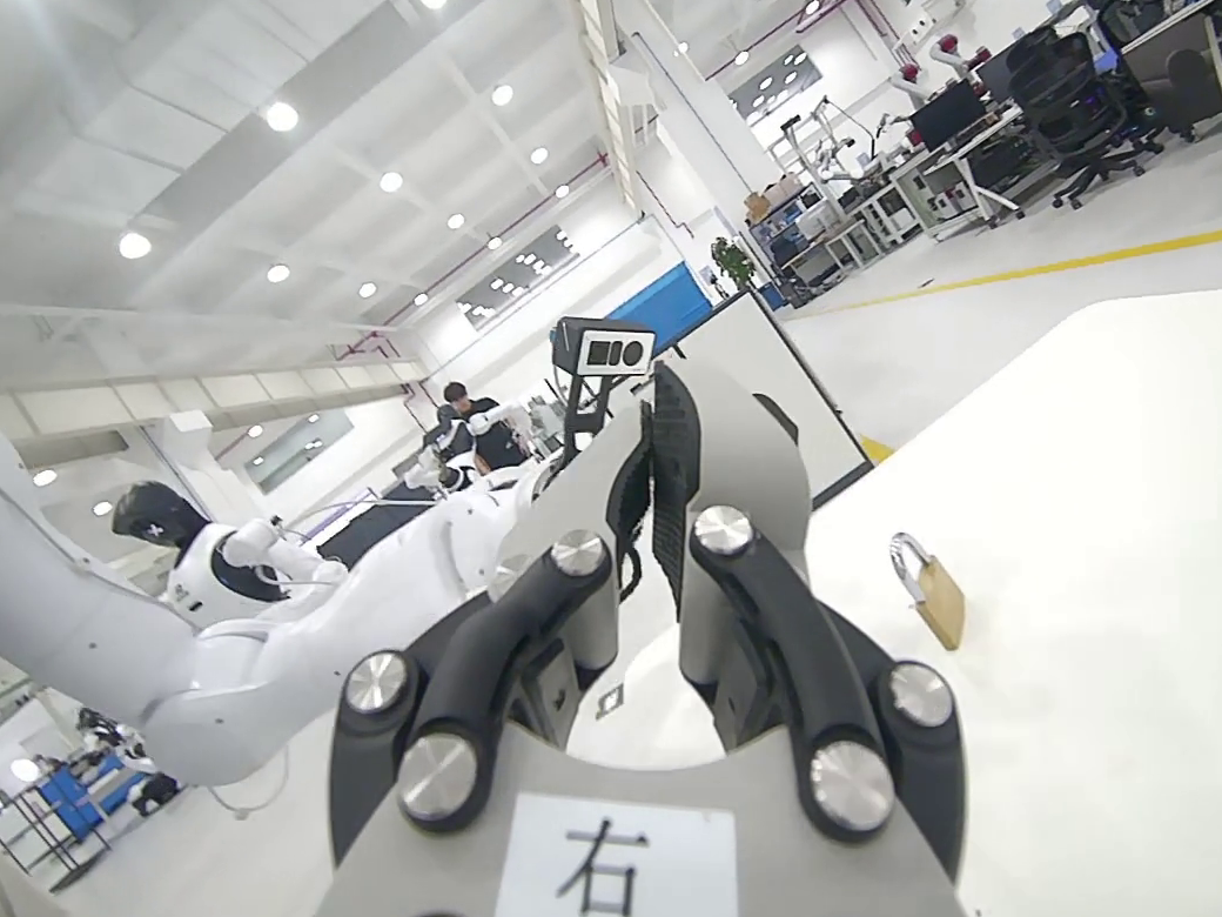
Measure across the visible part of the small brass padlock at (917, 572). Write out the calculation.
Physical size: about 6.4 cm
Edges: (892, 537), (962, 633)
Size in the image = sqrt((962 - 892)^2 + (633 - 537)^2) = 119 px
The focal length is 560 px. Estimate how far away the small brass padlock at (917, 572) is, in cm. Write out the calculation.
Depth = focal length * physical size / size in the image = 560 * 6.4 / 119 = 30.1 cm
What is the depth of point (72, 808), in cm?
388.7
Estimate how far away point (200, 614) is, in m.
1.565
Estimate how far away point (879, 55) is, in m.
6.099
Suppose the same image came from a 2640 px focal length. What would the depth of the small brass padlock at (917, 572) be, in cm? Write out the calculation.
Depth = focal length * physical size / size in the image = 2640 * 6.4 / 119 = 142.0 cm
